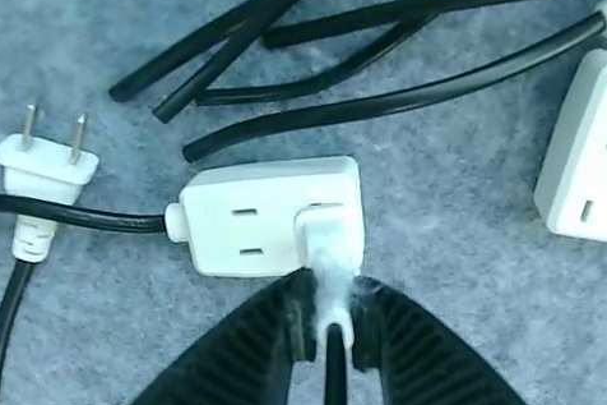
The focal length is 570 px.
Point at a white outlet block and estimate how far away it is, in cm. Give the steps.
Pixel: (241, 221)
Edges: (166, 223), (362, 213)
Apparent span = √((362 − 166)² + (223 − 213)²) = 196 px
True span ≈ 5.8 cm
Depth = focal length × true span / apparent span = 570 × 5.8 / 196 = 16.9 cm
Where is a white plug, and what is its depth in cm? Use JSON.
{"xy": [329, 225], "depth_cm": 15.1}
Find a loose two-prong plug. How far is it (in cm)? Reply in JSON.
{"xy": [43, 166], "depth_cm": 16.6}
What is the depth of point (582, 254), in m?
0.182
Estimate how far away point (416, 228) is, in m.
0.181
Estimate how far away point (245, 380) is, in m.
0.095
